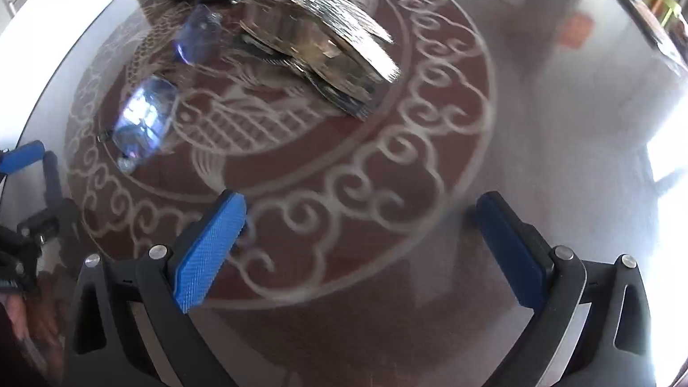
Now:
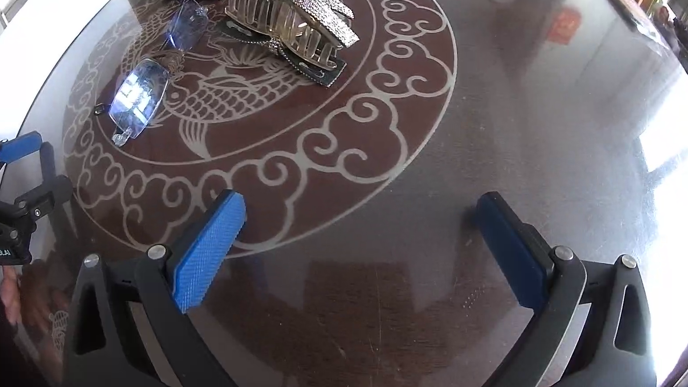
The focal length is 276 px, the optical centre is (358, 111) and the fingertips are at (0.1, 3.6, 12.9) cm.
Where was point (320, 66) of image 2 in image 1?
[351, 95]
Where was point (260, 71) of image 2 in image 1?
[282, 94]
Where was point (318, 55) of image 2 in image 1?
[349, 82]
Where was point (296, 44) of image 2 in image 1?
[324, 68]
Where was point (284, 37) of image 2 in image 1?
[311, 59]
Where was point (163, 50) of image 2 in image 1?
[171, 61]
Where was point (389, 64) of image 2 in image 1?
[424, 92]
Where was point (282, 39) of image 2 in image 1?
[307, 62]
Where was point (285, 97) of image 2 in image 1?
[312, 129]
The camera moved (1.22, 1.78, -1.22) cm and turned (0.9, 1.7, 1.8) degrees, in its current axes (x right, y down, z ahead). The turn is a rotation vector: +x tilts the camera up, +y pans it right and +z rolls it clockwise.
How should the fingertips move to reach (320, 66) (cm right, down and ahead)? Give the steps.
Match in image 1: (351, 95)
Lens distortion: small
Corrected for the turn = (351, 95) rotated by (-0.9, -1.7, -1.8) degrees = (342, 100)
Parallax in y = 100 − 66 = 34 px
Pixels from centre = 100 − 111 = -11 px
Depth = (focal length × move down − pixels from centre × move ahead) / parallax = (276 × 1.78 − (-11) × (-1.22)) / 34 = (491.28 − 13.42) / 34 = 477.86 / 34 = 14.1 cm
Right of the camera = (x − centre x) × depth / focal length = (320 − 358) × 14.1 / 276 = -1.9 cm
Down from the camera = (y − centre y) × depth / focal length = (66 − 111) × 14.1 / 276 = -2.3 cm
Offset = (right, down, depth) − fingertips = (-1.9, -2.3, 14.1) − (0.1, 3.6, 12.9) = (-2.0, -5.9, 1.2) cm
Between the fingers? no
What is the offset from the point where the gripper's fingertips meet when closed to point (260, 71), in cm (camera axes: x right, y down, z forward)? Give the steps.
Match in image 1: (282, 94)
Lens distortion: small
Corrected for the turn = (282, 94) rotated by (-0.9, -1.7, -1.8) degrees = (273, 101)
Parallax in y = 101 − 71 = 30 px
Pixels from centre = 101 − 111 = -10 px
Depth = (focal length × move down − pixels from centre × move ahead) / parallax = (276 × 1.78 − (-10) × (-1.22)) / 30 = (491.28 − 12.2) / 30 = 479.08 / 30 = 16.0 cm
Right of the camera ≈ -6.1 cm
Down from the camera ≈ -2.5 cm
Offset = (right, down, depth) − fingertips = (-6.1, -2.5, 16.0) − (0.1, 3.6, 12.9) = (-6.2, -6.1, 3.1) cm
Between the fingers? no
